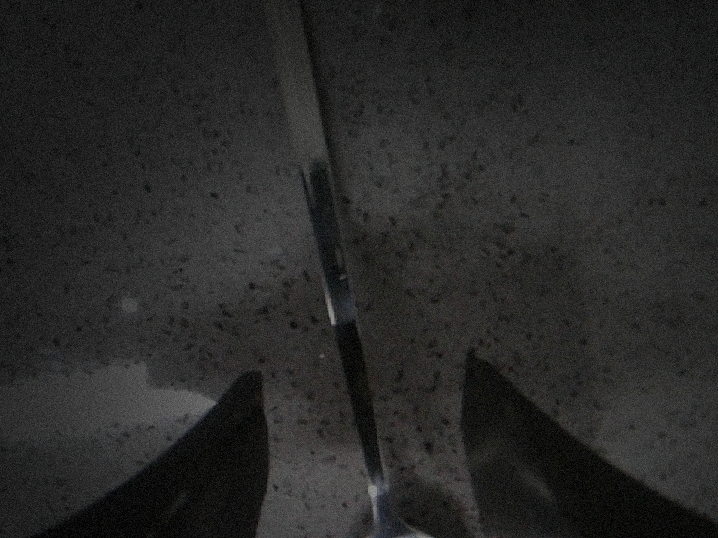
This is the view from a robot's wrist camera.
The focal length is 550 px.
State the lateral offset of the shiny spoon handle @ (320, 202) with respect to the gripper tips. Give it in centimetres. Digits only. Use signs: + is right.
-1.2
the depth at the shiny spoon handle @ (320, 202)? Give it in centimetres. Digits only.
14.1
